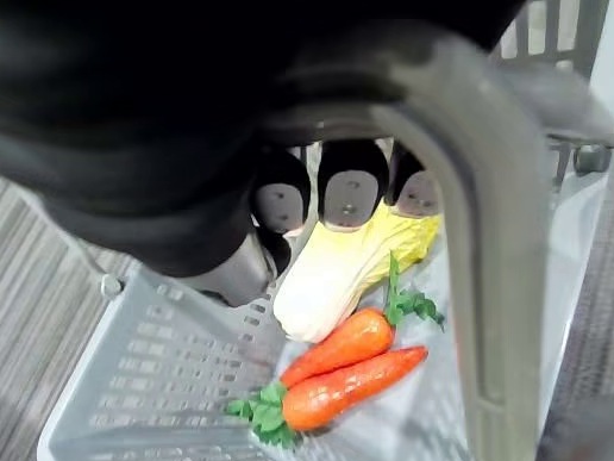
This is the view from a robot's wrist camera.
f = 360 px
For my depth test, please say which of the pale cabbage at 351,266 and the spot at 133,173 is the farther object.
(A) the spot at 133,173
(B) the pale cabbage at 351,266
B
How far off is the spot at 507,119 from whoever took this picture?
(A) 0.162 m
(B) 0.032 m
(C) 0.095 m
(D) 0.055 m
D
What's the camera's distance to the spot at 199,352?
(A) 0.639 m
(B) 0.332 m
B
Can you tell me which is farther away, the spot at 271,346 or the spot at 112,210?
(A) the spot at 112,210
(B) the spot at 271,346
B
